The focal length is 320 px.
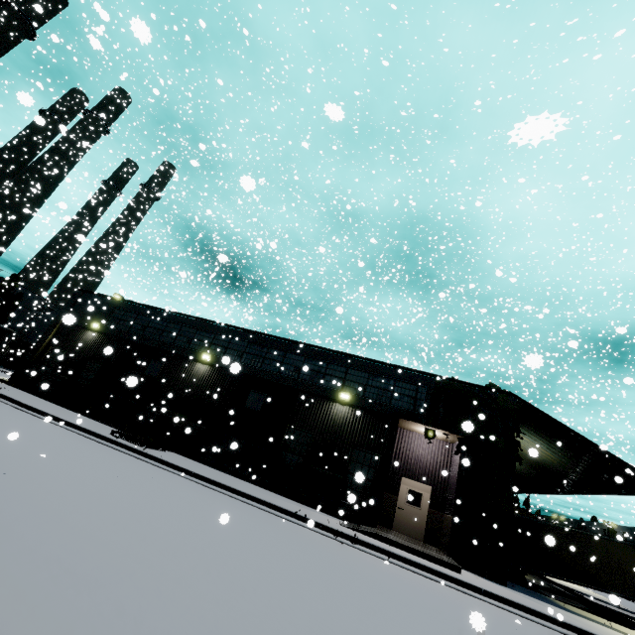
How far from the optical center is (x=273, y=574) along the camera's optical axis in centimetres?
576

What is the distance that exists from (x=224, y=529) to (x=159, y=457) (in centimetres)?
724

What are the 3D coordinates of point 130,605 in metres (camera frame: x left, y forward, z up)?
(2.01, 3.41, -3.09)

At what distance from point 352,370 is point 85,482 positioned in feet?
42.8

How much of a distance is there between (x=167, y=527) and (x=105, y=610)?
132 inches

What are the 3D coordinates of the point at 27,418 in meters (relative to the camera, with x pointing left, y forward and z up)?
(11.93, 13.05, -4.14)

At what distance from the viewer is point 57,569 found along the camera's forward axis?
359 cm

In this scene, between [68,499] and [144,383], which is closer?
[68,499]

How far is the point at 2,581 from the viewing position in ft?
10.1

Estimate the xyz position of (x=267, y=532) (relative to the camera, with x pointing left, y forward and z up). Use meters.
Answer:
(1.37, 8.70, -5.88)

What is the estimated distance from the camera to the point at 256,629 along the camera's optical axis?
382 cm

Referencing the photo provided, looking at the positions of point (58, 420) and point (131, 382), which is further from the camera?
point (58, 420)

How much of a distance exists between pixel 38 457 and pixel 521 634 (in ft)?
41.3

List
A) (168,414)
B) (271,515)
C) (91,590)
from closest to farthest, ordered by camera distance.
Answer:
(91,590)
(271,515)
(168,414)

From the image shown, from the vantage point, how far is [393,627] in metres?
5.36

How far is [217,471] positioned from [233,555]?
10828mm

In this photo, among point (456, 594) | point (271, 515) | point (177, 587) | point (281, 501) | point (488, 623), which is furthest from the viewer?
point (281, 501)

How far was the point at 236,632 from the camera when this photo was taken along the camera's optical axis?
362cm

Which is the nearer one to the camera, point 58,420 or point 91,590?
point 91,590

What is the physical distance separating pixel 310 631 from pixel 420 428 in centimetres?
1328

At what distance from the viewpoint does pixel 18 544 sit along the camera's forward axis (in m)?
3.81

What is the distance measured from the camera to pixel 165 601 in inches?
146

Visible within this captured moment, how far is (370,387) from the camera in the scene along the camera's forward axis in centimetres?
1739
